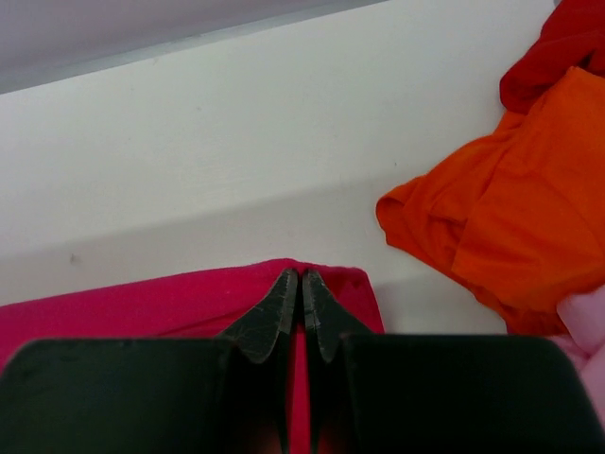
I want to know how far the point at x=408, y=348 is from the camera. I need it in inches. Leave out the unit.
1.3

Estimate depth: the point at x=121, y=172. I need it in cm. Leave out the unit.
46.7

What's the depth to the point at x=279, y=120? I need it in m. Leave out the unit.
0.448

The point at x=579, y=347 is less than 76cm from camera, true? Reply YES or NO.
YES

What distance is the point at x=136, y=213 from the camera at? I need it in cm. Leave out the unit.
45.2

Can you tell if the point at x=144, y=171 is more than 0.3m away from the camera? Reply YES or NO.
YES

